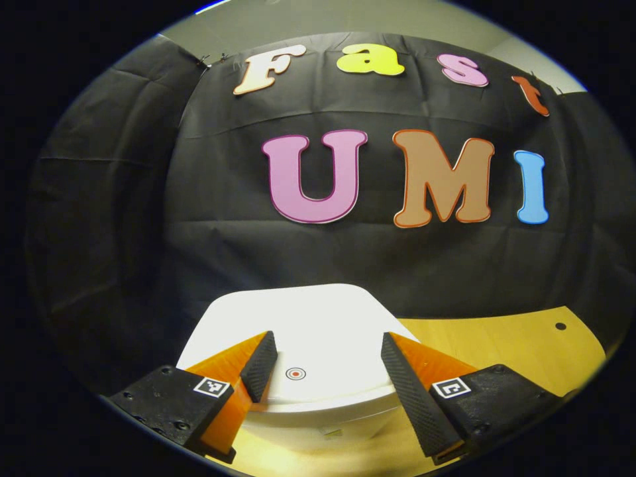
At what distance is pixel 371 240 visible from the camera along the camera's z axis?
1.877ft

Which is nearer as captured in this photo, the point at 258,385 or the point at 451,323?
the point at 258,385

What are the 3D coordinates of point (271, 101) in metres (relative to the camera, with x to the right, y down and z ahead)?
(-0.161, -0.508, 0.537)

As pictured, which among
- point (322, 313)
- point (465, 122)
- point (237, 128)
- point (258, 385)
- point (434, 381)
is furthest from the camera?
point (237, 128)

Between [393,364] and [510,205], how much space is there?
64.8 centimetres

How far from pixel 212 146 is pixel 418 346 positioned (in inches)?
31.19

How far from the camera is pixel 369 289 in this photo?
0.616 m

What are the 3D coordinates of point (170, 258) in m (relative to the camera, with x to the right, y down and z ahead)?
(-0.580, 0.087, 0.670)

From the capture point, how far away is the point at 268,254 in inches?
25.68

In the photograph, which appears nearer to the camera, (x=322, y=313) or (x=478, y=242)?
(x=322, y=313)

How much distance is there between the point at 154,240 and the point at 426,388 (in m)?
0.808

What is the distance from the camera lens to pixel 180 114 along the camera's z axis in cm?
54.8

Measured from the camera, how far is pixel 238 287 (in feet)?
2.298

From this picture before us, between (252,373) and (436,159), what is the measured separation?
0.601 metres

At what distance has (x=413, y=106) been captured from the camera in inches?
17.62

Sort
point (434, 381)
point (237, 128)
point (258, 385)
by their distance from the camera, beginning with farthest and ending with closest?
point (237, 128), point (258, 385), point (434, 381)

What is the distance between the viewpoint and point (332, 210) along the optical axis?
57.4cm

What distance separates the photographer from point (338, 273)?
623 mm

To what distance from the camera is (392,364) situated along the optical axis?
10.7 centimetres

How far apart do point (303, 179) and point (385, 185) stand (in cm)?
23.1

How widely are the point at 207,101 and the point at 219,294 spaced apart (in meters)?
0.871

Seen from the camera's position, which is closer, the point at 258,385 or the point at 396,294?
the point at 258,385

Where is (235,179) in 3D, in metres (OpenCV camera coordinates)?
(-0.268, -0.216, 0.614)
